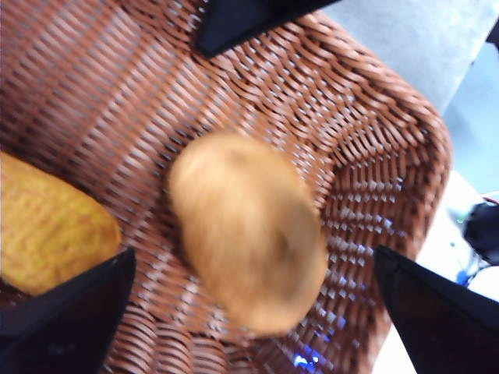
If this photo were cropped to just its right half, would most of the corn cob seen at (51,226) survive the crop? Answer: no
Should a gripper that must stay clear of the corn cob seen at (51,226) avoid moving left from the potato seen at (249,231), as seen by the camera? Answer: yes
